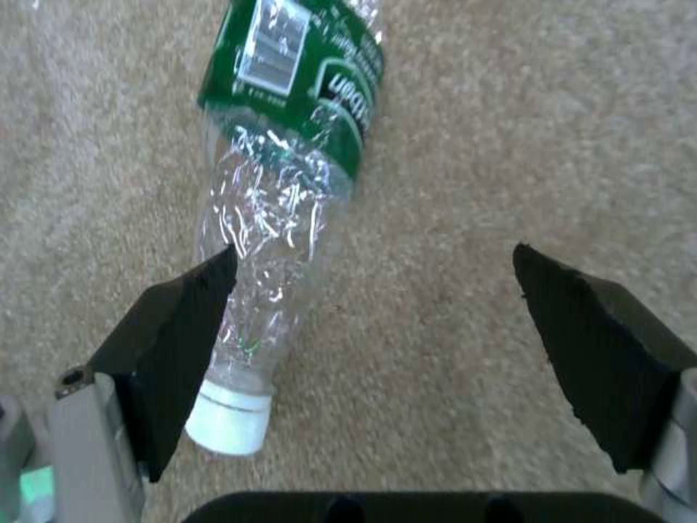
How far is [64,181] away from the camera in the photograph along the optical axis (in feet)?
0.644

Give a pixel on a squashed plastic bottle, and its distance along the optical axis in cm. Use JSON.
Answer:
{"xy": [279, 195], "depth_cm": 13.7}

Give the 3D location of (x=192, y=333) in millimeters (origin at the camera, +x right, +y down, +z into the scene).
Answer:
(-42, 15, 95)

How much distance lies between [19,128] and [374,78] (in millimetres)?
215

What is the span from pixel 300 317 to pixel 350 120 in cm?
6.4

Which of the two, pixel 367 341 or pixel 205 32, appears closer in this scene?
pixel 367 341

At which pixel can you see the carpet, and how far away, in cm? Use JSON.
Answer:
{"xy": [507, 131], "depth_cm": 16.6}

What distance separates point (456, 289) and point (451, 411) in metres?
0.038

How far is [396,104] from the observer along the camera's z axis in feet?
0.582

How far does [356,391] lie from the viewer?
148 mm

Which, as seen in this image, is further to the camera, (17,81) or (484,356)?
(17,81)

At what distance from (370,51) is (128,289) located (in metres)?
0.143

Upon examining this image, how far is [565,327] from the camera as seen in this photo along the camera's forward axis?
3.92 inches

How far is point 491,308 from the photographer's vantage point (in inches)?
5.82

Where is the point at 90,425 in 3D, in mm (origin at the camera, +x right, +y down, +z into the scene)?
(-46, 22, 62)

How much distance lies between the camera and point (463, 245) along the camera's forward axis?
156mm

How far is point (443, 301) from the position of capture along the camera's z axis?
0.497 ft

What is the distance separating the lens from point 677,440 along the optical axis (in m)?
0.069

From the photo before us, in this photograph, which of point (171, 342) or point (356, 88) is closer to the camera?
point (171, 342)
